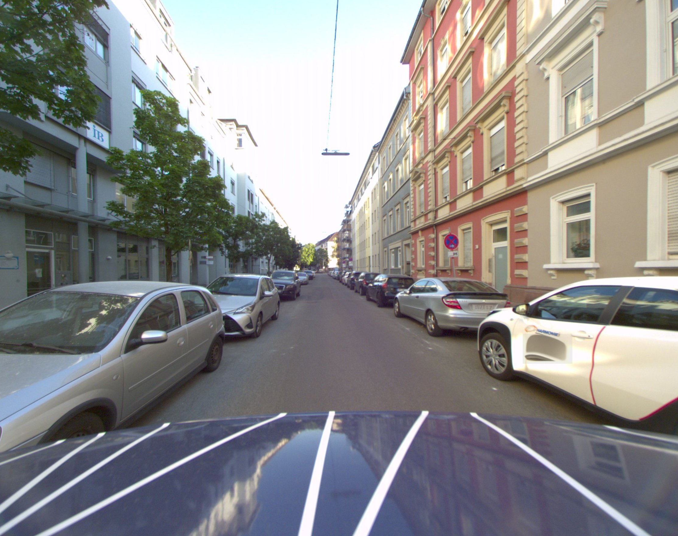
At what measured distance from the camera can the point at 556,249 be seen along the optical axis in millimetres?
8183

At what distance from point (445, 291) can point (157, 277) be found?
54.1 feet

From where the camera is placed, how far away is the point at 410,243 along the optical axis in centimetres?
2106

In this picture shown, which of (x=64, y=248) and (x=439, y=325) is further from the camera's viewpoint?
(x=64, y=248)

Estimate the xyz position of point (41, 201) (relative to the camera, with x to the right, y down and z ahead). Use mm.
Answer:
(-10652, -2352, 9654)

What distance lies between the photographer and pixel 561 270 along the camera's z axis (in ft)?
25.5

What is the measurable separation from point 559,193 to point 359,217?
136ft

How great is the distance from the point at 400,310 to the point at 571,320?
19.6 ft

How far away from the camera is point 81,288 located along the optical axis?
404 inches

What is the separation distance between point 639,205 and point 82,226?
1680 centimetres

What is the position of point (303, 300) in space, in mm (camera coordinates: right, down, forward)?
(-2048, 1903, 15838)

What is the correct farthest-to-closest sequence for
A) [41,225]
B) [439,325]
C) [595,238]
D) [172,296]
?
[41,225] > [595,238] > [439,325] > [172,296]

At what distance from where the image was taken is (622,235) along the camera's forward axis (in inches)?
252

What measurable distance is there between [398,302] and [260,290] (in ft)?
14.4

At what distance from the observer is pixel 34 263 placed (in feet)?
36.6

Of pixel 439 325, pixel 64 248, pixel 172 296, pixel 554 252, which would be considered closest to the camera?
pixel 172 296

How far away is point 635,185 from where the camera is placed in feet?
20.2

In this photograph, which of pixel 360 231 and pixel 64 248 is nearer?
pixel 64 248

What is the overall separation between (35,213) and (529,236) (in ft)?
51.0

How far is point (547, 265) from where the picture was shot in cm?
853

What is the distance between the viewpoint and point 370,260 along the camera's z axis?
124ft

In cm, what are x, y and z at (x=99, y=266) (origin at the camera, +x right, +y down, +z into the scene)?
(-1063, -6, 1198)

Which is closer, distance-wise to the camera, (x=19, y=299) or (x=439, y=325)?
(x=439, y=325)
